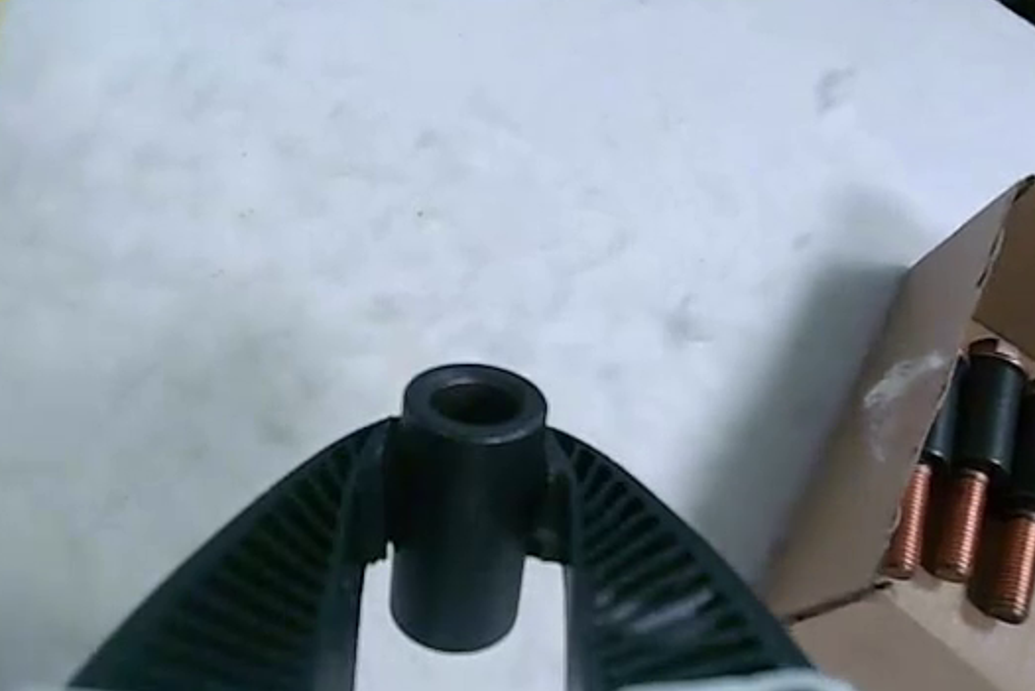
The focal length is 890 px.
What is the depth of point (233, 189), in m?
0.23
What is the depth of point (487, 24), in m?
0.29
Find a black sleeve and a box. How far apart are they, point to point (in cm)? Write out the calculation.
Black sleeve: pixel (463, 504), depth: about 11.7 cm
Box: pixel (900, 438), depth: about 20.0 cm
Gap across the image: about 9.4 cm
Depth gap = 20.0 - 11.7 = 8.3 cm
Total distance = sqrt(gap across the image^2 + depth gap^2) = sqrt(9.4^2 + 8.3^2) = 12.5 cm
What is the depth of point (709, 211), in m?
0.28
